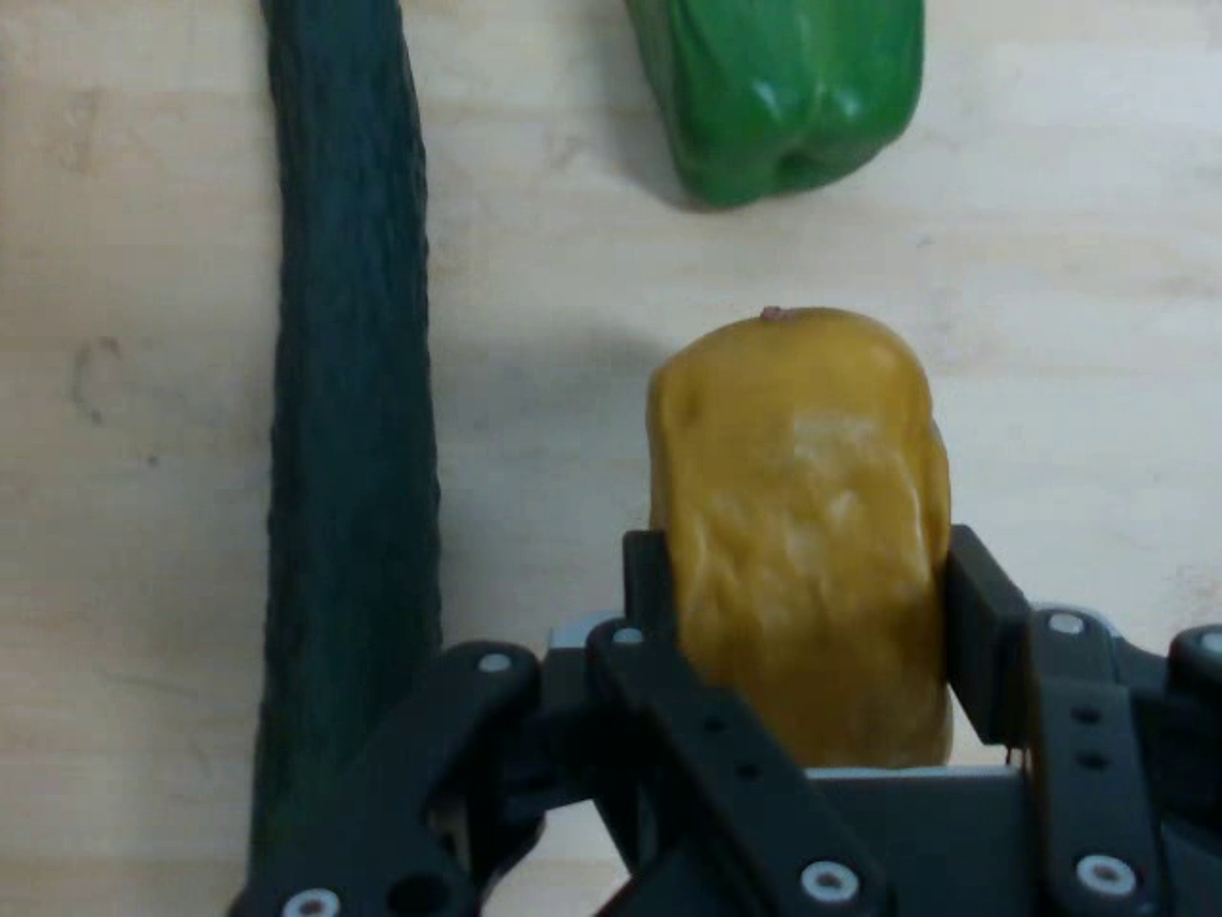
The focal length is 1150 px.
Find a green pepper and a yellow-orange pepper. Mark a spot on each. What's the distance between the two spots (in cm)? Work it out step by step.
Green pepper: at (783, 86), depth ≈ 27.3 cm
Yellow-orange pepper: at (802, 537), depth ≈ 17.8 cm
Gap across the image ≈ 10.0 cm
Depth gap = 27.3 - 17.8 = 9.5 cm
Distance = √(gap across the image² + depth gap²) = √(10.0² + 9.5²) = 13.8 cm
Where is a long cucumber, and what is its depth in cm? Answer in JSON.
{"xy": [354, 423], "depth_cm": 28.3}
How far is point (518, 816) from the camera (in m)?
0.143
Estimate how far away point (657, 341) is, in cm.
31.4
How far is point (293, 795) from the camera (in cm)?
27.6
